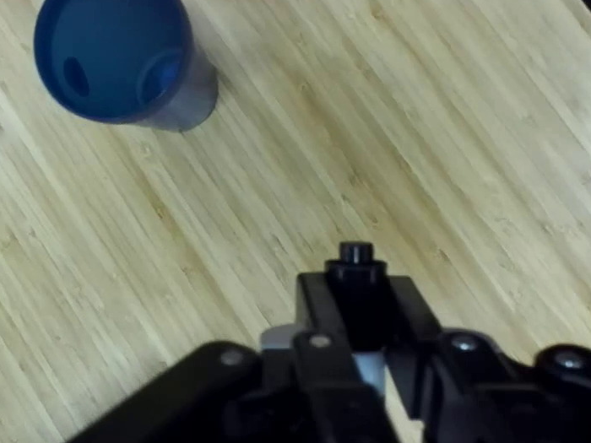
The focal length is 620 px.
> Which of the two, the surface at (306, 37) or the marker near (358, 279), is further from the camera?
surface at (306, 37)
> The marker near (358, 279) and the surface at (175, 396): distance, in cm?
7.2
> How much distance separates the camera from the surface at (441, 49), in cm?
41.8
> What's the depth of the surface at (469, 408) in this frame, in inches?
4.3
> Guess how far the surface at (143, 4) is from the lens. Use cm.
34.6
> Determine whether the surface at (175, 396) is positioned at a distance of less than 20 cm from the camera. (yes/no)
yes
